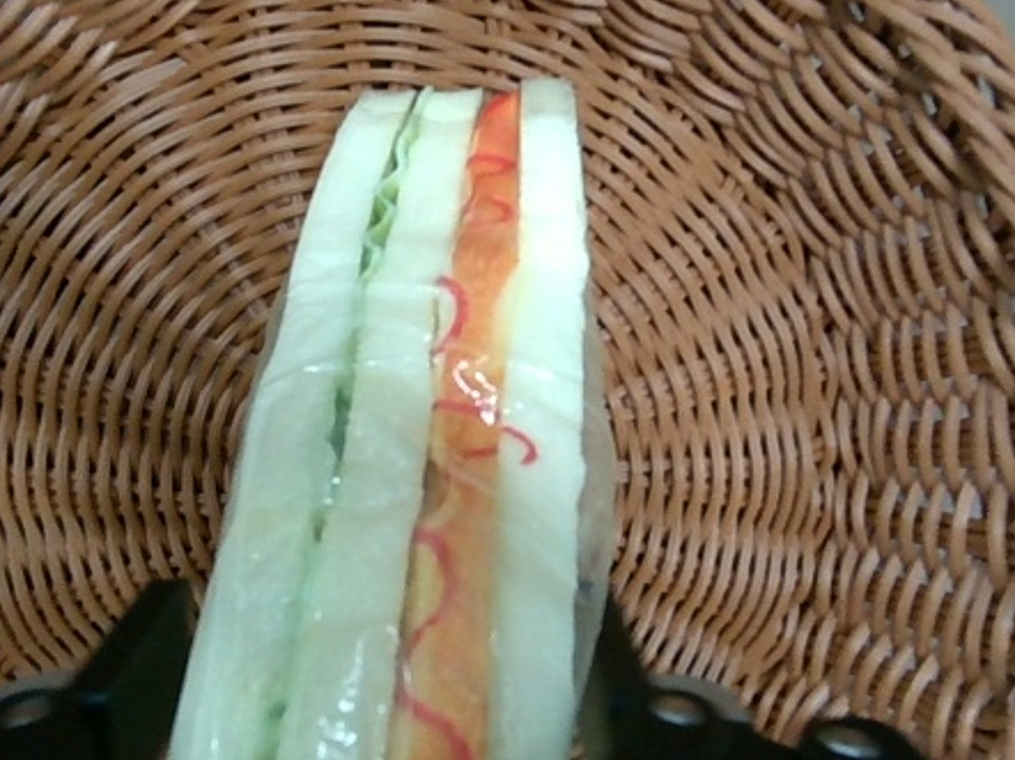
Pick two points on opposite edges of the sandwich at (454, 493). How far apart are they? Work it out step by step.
True size ≈ 5.7 cm
Edge pixels: (241, 450), (614, 526)
Apparent size = √((614 − 241)² + (526 − 450)²) = 381 px
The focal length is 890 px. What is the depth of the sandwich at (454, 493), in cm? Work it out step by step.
Distance from the camera = focal length × true size / apparent size = 890 × 5.7 / 381 = 13.3 cm
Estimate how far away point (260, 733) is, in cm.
11.0
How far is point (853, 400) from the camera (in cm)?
20.8
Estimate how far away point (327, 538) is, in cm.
12.2
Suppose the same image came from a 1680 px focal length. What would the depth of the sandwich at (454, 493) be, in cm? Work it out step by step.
Distance from the camera = focal length × true size / apparent size = 1680 × 5.7 / 381 = 25.1 cm
